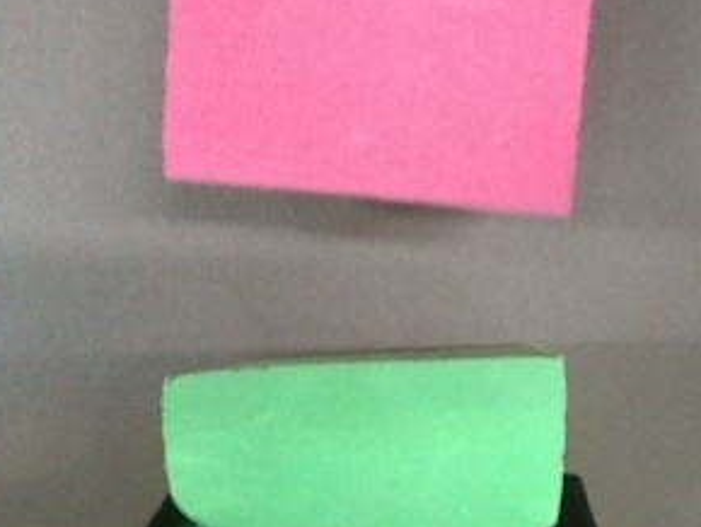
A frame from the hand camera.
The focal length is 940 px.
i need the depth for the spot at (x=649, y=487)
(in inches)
7.8 in

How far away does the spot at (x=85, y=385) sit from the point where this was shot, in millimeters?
203 mm

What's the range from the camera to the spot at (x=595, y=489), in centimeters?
19.9 cm

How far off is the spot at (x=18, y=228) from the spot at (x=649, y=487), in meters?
0.142 m

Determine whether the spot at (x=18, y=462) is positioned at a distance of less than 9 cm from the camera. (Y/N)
N

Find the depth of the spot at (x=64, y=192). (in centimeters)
19.5 cm

